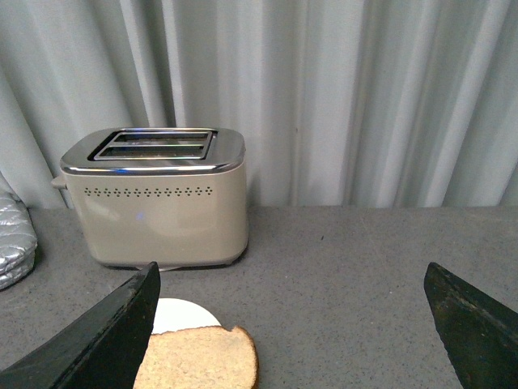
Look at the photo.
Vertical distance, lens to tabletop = 355 mm.
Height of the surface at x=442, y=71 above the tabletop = 263 mm.
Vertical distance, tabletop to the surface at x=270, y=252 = 0 mm.
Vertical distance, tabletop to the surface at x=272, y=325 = 0 mm.
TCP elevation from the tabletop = 286 mm.
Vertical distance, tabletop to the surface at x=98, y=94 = 238 mm.
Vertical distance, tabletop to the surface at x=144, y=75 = 264 mm.
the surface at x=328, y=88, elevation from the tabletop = 239 mm.
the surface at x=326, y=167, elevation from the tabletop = 83 mm.
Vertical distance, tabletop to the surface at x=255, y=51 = 301 mm.
